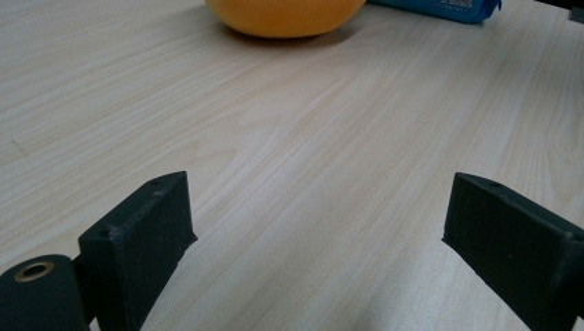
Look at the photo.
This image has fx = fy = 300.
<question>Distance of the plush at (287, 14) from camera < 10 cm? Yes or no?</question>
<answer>No.</answer>
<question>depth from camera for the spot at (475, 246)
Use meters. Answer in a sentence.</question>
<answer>The spot at (475, 246) is at a depth of 0.076 m.</answer>
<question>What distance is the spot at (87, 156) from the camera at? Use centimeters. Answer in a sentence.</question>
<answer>From where the picture was taken, the spot at (87, 156) is about 16.9 cm away.</answer>
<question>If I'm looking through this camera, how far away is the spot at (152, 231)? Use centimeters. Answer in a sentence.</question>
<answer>The spot at (152, 231) is at a depth of 7.0 cm.</answer>
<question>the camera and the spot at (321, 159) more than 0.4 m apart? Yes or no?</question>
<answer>No.</answer>
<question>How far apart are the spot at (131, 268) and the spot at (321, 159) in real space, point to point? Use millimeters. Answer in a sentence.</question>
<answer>The real-world distance between the spot at (131, 268) and the spot at (321, 159) is approximately 130 mm.</answer>
